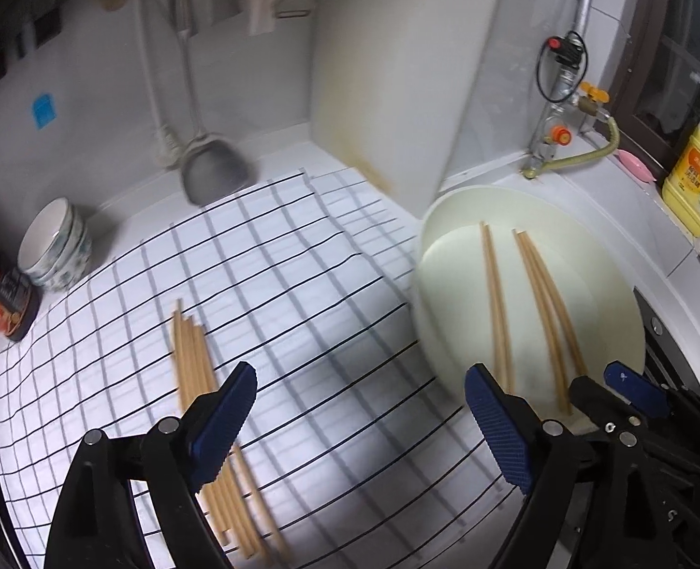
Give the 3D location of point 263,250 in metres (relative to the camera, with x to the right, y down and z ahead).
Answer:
(-0.102, -0.040, 0.338)

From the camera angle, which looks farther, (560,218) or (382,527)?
(560,218)

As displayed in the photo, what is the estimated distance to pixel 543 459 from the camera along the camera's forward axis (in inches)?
2.24

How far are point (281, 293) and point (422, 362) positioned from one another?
15.8 centimetres

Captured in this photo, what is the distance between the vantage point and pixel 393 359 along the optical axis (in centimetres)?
26.9

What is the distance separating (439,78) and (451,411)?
0.33 m

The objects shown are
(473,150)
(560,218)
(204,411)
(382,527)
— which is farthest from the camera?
(473,150)

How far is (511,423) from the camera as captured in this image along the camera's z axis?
0.237 ft

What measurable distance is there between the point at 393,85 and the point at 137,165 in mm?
376

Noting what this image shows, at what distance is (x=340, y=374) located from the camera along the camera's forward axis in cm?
26.0

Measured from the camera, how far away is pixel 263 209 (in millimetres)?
360

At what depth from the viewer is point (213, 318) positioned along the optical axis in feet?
0.93

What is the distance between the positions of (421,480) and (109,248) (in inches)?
19.33

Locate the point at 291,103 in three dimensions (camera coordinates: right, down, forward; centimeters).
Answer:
(-10.1, -30.5, 42.7)

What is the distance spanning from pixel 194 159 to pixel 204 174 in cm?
2.6

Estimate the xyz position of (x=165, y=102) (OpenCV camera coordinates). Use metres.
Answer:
(-0.258, -0.251, 0.293)

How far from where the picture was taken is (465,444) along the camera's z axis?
223 mm

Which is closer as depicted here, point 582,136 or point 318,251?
point 318,251

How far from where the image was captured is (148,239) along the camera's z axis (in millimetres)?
312

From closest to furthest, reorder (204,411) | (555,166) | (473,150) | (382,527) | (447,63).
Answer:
(204,411)
(382,527)
(447,63)
(473,150)
(555,166)

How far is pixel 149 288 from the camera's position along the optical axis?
0.964 ft

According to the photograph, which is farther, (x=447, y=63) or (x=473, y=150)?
(x=473, y=150)

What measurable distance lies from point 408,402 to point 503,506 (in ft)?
0.47
